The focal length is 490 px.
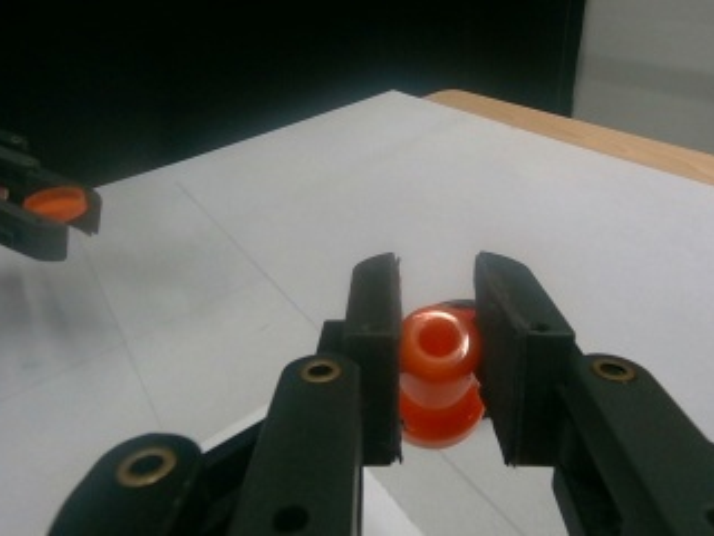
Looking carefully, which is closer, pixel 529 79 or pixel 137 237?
pixel 137 237

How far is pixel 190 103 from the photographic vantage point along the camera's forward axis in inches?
25.19

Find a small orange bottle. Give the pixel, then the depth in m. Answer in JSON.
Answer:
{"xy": [438, 374], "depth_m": 0.091}

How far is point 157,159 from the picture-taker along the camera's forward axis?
62.7 cm

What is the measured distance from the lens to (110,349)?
0.955 feet

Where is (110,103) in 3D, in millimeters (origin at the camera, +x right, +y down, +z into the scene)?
(-280, -188, 575)

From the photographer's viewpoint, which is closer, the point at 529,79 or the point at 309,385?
the point at 309,385

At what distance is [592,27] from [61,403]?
1718 millimetres

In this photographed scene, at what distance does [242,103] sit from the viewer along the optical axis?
691mm

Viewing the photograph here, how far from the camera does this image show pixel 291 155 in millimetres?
483

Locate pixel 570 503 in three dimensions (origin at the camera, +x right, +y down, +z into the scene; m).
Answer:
(0.031, 0.034, 0.068)

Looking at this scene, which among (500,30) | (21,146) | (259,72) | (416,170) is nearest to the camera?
(21,146)

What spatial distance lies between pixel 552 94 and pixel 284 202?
4.486 feet

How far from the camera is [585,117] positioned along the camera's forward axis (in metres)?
1.620

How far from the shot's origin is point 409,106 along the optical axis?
55.2 centimetres

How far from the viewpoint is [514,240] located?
0.320 m

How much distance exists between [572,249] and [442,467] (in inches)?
6.90
